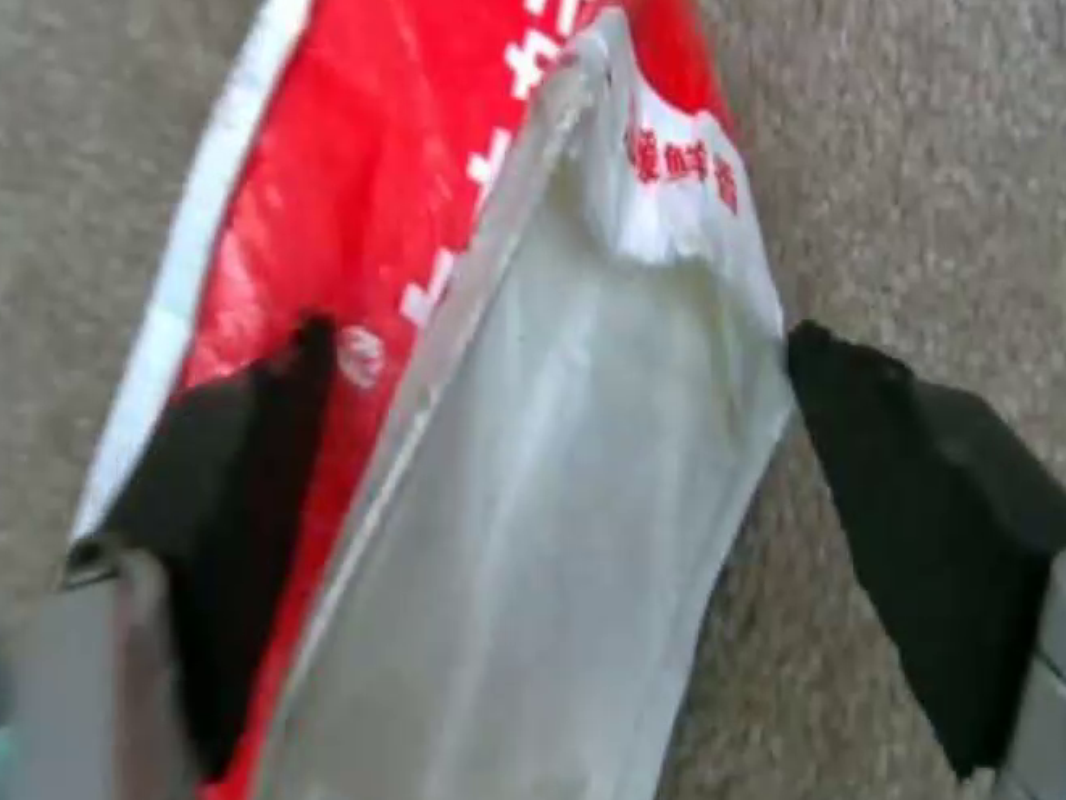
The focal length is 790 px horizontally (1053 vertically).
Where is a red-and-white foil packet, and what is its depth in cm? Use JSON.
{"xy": [470, 155], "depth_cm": 12.5}
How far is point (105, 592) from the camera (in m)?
0.072
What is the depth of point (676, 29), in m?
0.119
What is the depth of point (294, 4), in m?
0.129
